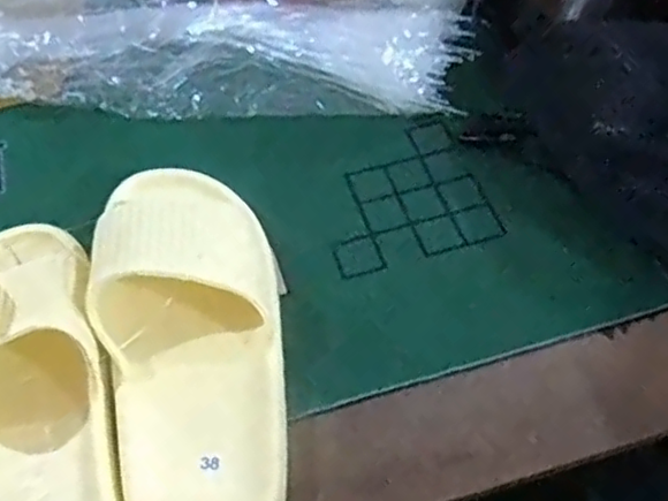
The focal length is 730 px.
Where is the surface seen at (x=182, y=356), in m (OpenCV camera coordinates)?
(-0.089, 0.063, 0.428)

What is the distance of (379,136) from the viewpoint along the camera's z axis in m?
0.55

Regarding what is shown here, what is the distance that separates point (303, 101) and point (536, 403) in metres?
0.29

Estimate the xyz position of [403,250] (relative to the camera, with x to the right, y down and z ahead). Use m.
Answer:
(0.047, 0.000, 0.490)

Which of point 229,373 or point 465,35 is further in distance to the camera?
point 465,35

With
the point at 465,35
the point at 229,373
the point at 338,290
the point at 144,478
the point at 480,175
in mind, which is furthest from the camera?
the point at 465,35

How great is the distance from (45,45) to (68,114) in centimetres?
6.3

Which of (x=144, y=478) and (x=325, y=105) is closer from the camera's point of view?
(x=144, y=478)

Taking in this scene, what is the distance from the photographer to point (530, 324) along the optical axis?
0.45 metres

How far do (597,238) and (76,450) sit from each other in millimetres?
350

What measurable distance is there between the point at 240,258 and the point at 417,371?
0.13 metres

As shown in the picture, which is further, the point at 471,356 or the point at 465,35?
the point at 465,35

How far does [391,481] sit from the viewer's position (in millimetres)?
401

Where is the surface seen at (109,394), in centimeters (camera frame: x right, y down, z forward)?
(-12.6, 8.1, 41.1)

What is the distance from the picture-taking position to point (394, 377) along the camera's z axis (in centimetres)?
43.4

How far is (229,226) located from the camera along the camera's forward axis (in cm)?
46.2

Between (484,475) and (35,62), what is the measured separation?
17.91 inches

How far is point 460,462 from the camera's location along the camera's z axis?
40.8 centimetres

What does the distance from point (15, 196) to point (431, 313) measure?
1.025 feet

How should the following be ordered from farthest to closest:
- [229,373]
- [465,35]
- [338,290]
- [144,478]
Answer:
[465,35] > [338,290] > [229,373] > [144,478]

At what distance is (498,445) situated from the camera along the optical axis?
0.41 m

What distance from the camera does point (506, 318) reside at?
0.46 meters

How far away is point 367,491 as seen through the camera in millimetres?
397
